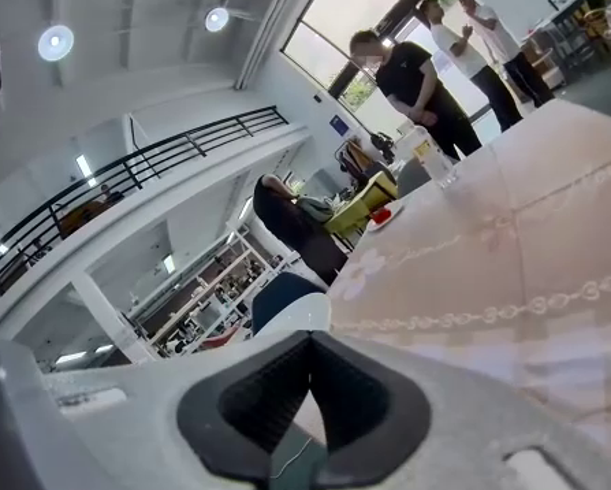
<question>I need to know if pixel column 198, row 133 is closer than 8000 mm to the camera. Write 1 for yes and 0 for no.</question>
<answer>1</answer>
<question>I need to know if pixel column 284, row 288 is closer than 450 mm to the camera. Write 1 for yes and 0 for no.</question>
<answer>0</answer>
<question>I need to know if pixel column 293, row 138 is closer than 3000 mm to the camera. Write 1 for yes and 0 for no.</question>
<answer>0</answer>
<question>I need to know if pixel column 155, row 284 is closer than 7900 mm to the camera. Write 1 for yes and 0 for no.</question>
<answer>1</answer>
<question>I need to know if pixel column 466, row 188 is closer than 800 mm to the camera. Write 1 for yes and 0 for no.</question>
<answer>1</answer>
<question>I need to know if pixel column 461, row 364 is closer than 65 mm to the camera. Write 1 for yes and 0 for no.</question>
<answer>0</answer>
